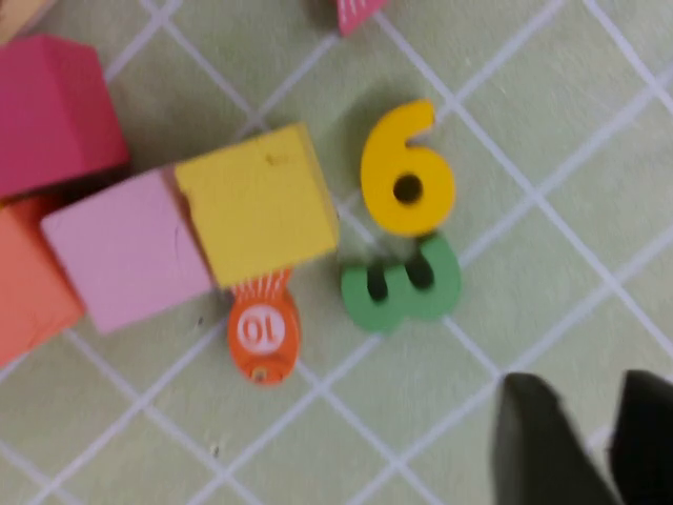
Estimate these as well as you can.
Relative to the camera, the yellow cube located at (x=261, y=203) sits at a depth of 0.167 meters.
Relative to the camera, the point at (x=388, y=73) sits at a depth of 0.192 meters.
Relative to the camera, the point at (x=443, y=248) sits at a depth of 0.193 meters.
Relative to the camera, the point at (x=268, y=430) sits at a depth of 0.218 meters.
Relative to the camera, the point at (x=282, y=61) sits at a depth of 0.191 meters.
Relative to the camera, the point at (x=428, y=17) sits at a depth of 0.188 meters.
